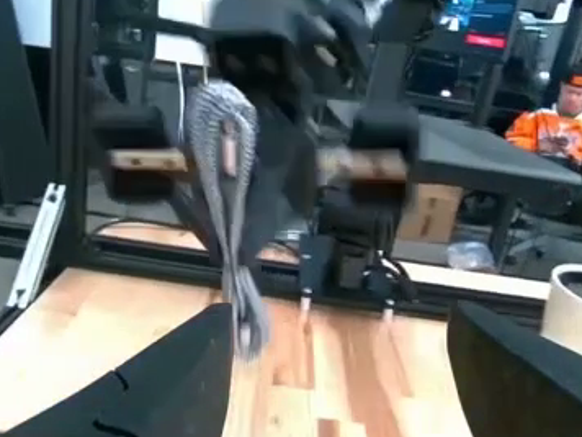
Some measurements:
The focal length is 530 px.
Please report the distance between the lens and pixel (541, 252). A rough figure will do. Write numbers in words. three hundred five centimetres
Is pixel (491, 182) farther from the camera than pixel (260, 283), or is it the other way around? pixel (491, 182)
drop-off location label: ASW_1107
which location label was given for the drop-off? the drop-off label is ASW_1107.
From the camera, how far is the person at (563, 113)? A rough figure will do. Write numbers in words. two hundred ninety-three centimetres
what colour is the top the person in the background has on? it's mostly orange with some white.
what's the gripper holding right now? nothing that i can see between its fingers
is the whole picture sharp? no, parts of it are blurry, especially the dark machinery near the top.
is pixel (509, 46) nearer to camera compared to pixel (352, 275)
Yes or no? no
